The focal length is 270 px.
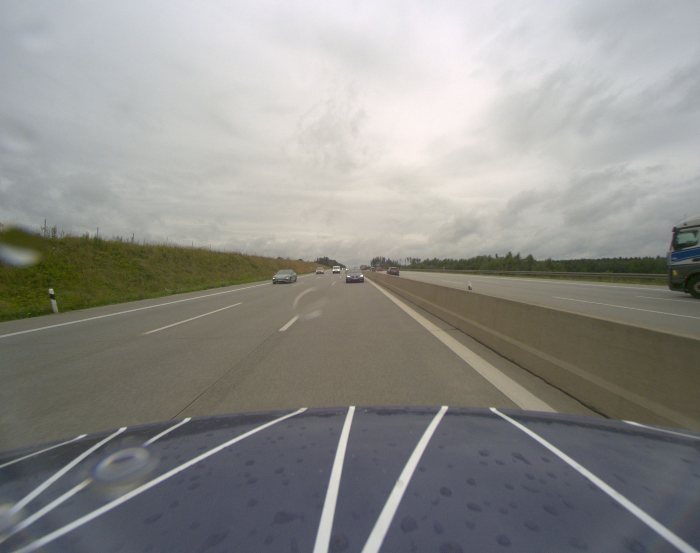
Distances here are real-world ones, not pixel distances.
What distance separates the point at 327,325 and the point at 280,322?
5.58ft

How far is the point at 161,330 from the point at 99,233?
22.6m

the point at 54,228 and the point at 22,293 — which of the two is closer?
the point at 22,293

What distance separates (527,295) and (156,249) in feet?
108

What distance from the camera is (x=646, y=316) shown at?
9048 mm

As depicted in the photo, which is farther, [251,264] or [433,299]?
[251,264]

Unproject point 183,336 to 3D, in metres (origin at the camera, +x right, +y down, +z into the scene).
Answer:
(-4.36, 1.55, 7.28)

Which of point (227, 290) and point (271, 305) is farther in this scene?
point (227, 290)

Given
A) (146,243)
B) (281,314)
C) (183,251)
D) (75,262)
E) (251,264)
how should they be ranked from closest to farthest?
(281,314), (75,262), (146,243), (183,251), (251,264)

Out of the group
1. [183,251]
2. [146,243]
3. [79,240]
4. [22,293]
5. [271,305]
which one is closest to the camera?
[271,305]

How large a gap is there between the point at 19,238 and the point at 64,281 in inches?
156

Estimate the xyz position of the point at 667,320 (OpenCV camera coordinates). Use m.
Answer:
(9.81, 1.36, 8.39)

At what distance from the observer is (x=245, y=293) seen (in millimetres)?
19492

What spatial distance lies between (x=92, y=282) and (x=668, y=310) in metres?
30.2

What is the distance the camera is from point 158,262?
27.1 m

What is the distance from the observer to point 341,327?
7.57m

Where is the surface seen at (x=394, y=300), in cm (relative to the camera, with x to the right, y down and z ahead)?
(208, 111, 1273)

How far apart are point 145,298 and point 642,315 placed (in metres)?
23.9

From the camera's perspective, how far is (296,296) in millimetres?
16037

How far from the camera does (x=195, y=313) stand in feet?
36.7

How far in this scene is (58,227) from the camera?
20.1m

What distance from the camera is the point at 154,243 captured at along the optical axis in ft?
96.6

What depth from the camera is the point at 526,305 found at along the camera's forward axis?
39.1ft
